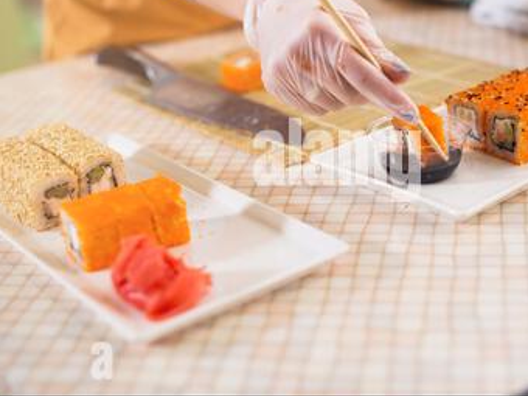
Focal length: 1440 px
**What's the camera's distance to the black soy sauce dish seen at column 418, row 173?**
Around 1.099 metres.

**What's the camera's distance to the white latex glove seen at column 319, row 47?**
Around 1.103 metres.

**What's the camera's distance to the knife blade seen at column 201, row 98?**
Around 1.313 metres.

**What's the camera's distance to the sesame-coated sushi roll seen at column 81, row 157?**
Around 1.094 metres.

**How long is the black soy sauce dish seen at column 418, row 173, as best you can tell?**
Best guess, 0.058 metres.

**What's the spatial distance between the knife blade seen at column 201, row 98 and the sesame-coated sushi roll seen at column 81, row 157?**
Around 0.237 metres.

